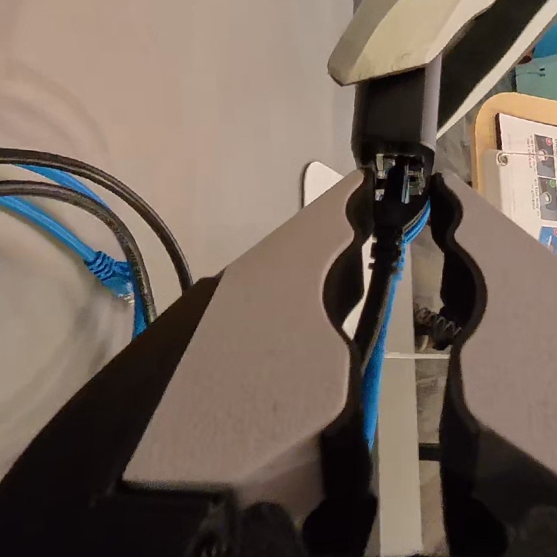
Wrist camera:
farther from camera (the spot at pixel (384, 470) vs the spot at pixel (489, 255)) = spot at pixel (384, 470)
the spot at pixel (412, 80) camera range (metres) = 0.123
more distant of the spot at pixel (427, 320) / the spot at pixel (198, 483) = spot at pixel (427, 320)
